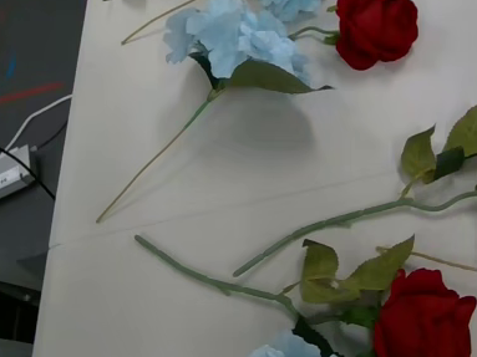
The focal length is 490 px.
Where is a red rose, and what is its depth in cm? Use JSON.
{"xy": [422, 332], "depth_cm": 32.0}
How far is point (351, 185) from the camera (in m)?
0.460
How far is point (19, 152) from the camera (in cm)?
168.6
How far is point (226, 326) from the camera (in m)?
0.418
